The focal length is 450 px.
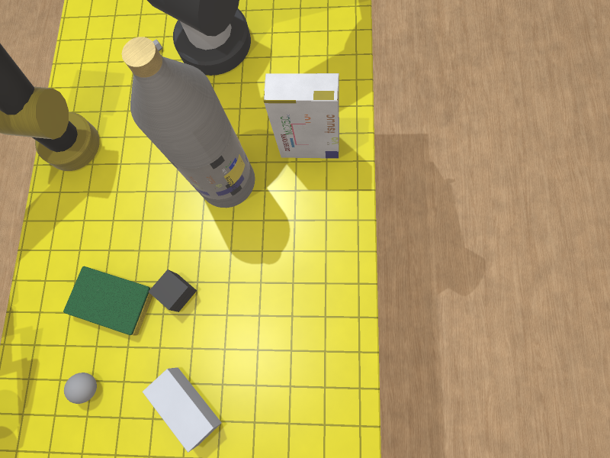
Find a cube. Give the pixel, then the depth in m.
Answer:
(172, 291), 0.610 m

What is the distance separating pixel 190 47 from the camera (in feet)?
2.338

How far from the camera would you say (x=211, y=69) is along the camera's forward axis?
71.8 cm

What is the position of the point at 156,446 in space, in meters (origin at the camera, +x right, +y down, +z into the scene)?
(-0.198, 0.291, 0.598)

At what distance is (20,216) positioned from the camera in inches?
66.74

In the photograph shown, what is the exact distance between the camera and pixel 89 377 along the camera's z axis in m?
0.604

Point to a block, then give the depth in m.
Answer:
[181, 408], 0.569 m

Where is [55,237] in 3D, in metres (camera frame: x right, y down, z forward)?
(-0.382, 0.013, 0.685)

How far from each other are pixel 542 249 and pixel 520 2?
3.264ft

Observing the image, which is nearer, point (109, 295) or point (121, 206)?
point (109, 295)

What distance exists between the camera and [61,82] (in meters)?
0.756

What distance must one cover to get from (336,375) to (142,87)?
425 millimetres

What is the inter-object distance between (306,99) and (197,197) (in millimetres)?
251

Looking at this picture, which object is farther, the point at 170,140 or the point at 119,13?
the point at 119,13

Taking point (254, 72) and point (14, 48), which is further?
point (14, 48)

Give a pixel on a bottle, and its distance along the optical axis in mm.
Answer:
(187,124), 446 mm

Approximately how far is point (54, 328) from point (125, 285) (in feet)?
0.420

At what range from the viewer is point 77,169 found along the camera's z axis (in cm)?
70.6

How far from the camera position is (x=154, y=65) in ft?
1.284

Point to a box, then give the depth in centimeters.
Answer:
(304, 114), 55.6 centimeters

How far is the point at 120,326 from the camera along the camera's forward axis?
2.029 feet
